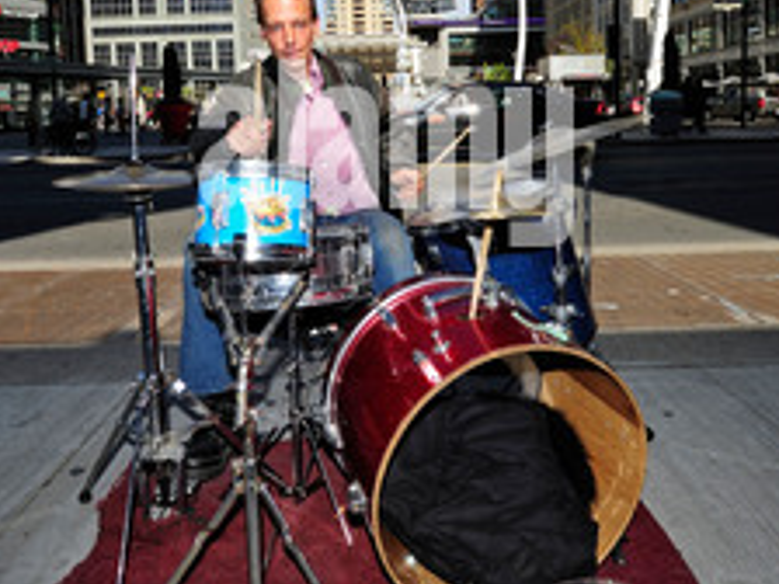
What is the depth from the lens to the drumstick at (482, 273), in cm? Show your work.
Edge pixels: (484, 225), (471, 320)
True span across the line of sight ~ 28.1 cm
Span in pixels = sqrt((484 - 471)**2 + (320 - 225)**2) = 96 px
Focal length ~ 780 px
Depth = focal length * true span / span in pixels = 780 * 28.1 / 96 = 228.3 cm
